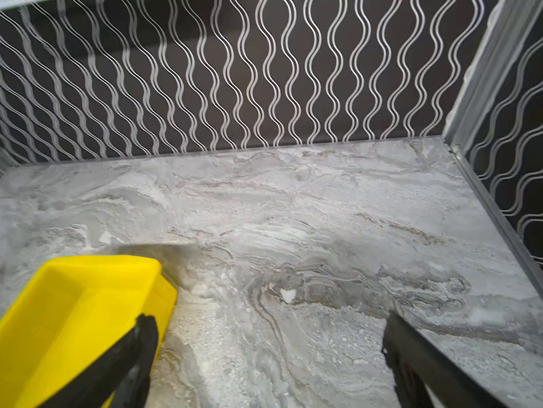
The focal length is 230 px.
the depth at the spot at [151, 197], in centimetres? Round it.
48
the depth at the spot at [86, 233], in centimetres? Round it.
45
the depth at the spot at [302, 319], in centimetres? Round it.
29
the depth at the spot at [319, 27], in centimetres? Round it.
39
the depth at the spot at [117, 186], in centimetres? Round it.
52
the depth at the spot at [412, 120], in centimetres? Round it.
48
